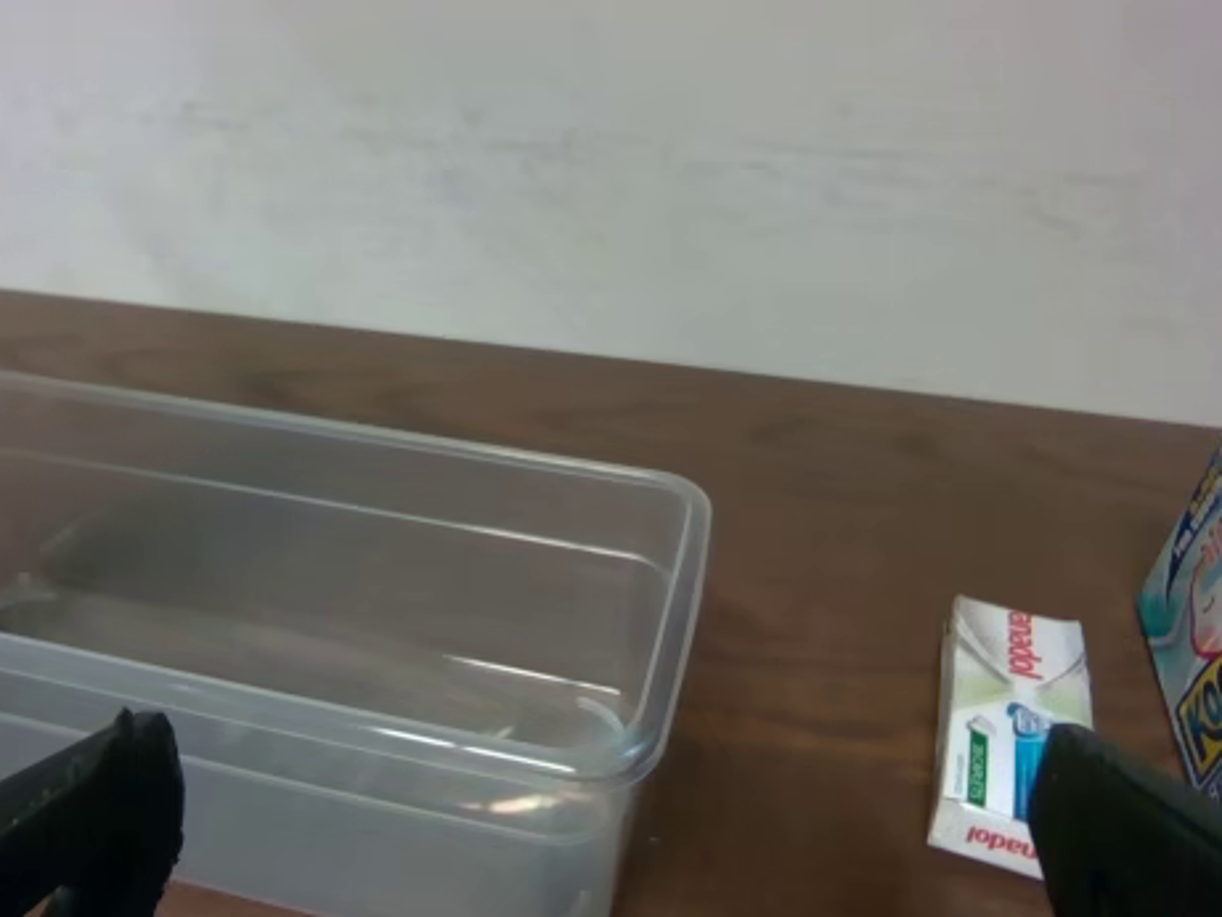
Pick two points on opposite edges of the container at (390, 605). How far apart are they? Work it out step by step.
Real size ≈ 15.7 cm
Edges: (187, 879), (260, 413)
Size in the image = √((260 − 187)² + (879 − 413)²) = 472 px
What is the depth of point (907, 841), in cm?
28.8
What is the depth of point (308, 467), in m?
0.323
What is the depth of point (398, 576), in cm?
33.9
